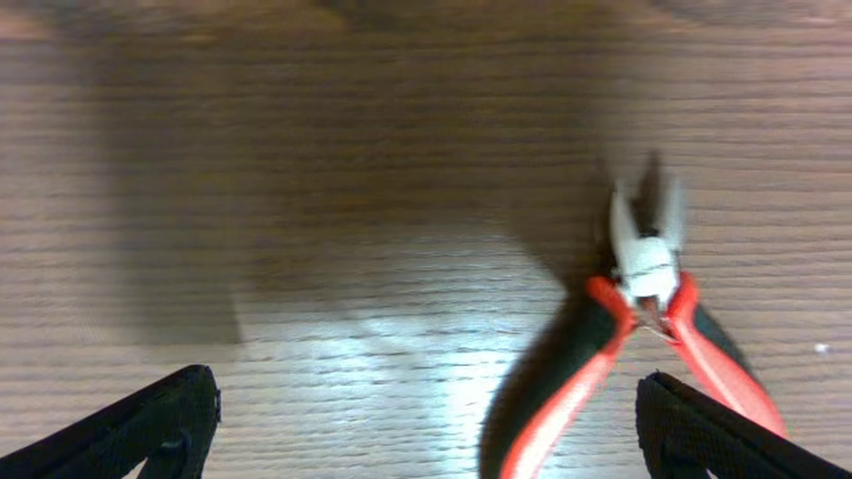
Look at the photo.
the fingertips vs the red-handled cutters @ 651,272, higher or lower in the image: Lower
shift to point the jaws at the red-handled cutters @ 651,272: Right: 54 mm and up: 20 mm
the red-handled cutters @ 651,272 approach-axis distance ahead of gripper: 19 mm
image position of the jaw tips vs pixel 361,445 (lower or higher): Higher
